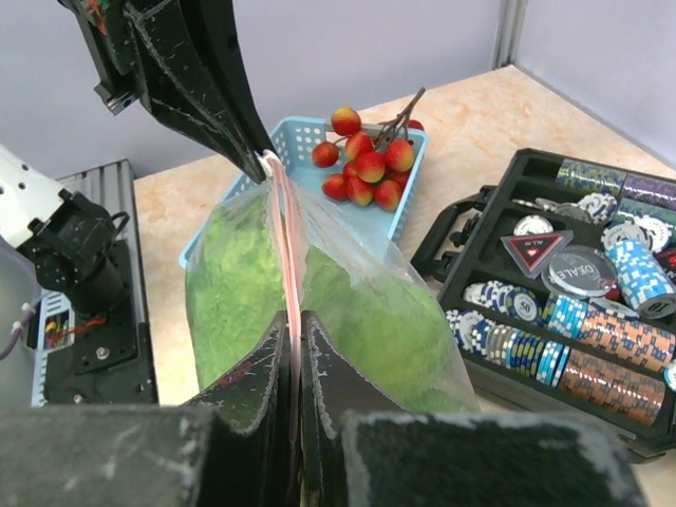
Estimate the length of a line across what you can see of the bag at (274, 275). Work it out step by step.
True size ≈ 12.8 cm
Opposite edges: (187, 266), (429, 291)
Size in the image = √((429 - 187)² + (291 - 266)²) = 243 px
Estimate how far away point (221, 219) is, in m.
0.236
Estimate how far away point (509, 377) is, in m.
0.386
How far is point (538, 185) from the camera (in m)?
0.540
